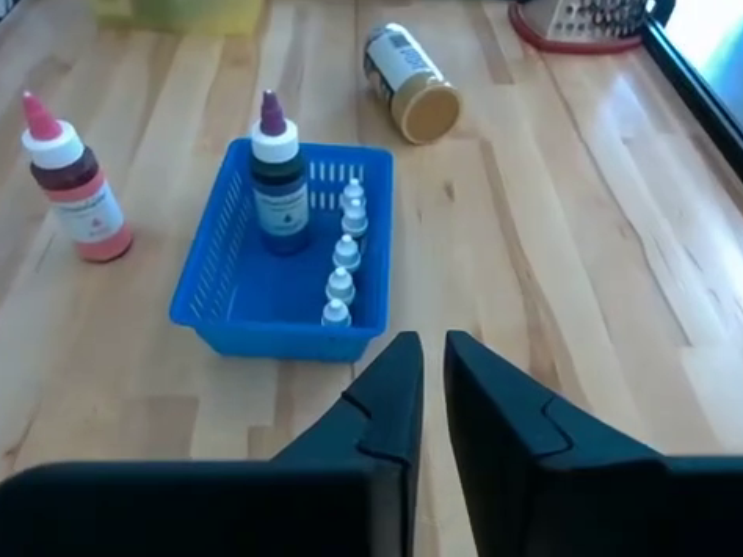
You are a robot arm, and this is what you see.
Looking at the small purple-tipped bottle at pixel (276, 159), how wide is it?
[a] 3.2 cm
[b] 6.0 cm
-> [a] 3.2 cm
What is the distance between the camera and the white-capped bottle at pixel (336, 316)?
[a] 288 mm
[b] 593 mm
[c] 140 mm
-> [a] 288 mm
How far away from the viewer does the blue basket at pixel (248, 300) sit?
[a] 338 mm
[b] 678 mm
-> [a] 338 mm
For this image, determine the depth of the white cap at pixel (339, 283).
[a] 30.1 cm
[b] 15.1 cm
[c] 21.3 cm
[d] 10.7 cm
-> [a] 30.1 cm
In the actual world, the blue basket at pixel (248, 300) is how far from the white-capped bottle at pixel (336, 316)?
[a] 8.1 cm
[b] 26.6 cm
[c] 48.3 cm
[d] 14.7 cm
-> [a] 8.1 cm
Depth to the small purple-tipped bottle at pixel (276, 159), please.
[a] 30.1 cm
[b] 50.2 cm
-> [a] 30.1 cm
